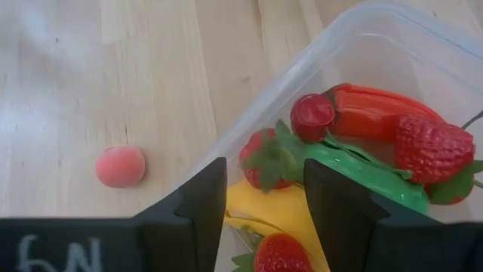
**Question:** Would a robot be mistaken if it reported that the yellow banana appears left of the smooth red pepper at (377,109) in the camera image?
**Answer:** no

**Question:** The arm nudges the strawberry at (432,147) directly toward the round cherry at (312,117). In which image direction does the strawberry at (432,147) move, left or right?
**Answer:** left

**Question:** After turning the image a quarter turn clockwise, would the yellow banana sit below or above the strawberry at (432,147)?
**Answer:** above

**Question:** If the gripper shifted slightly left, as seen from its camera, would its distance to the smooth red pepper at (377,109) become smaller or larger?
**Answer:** larger

